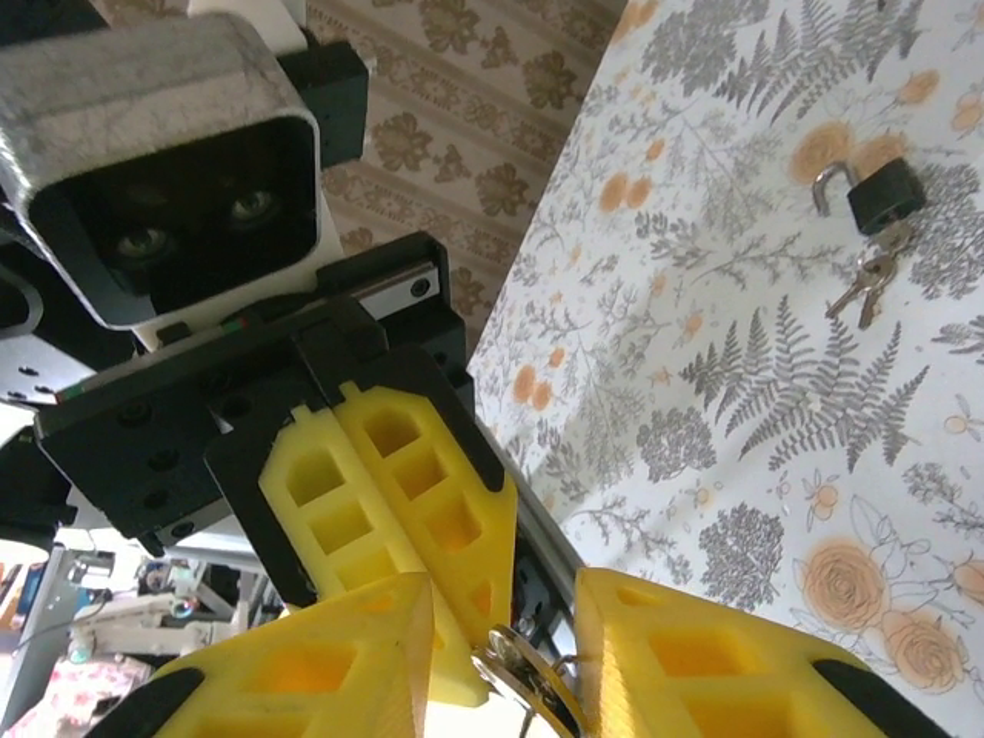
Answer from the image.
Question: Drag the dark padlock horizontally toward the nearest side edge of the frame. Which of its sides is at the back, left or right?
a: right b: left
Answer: b

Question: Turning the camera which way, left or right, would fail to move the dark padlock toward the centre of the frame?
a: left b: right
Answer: a

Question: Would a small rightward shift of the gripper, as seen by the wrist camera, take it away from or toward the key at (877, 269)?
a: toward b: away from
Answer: a

